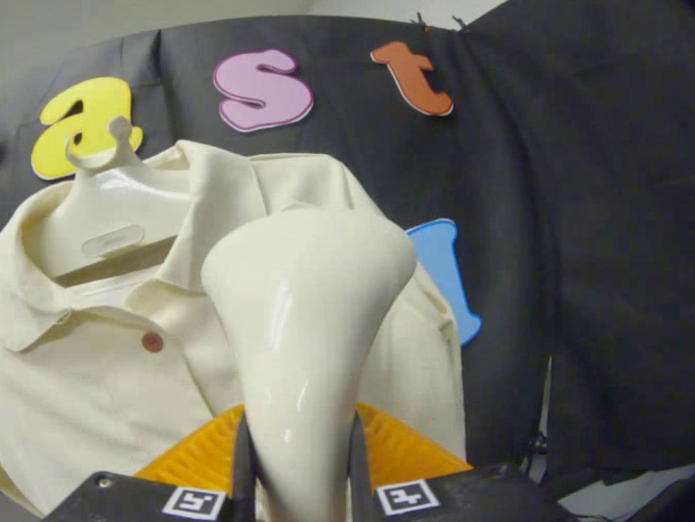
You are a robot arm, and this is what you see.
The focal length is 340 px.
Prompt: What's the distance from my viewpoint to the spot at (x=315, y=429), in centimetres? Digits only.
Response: 10.0

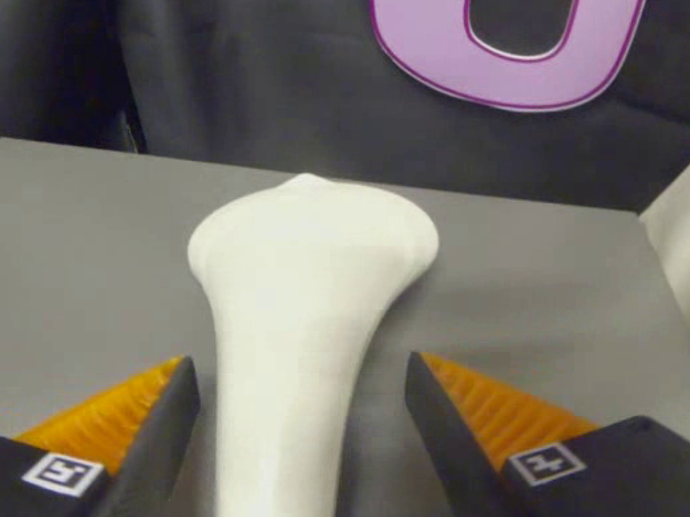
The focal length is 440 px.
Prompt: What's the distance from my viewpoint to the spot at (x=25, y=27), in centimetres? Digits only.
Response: 29.1

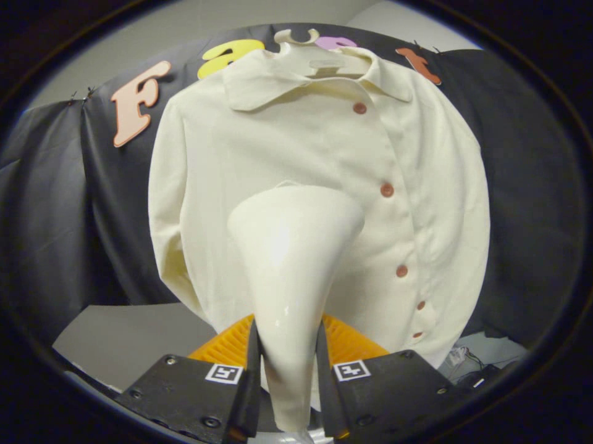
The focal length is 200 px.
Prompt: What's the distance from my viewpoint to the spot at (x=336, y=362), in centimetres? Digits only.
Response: 7.0

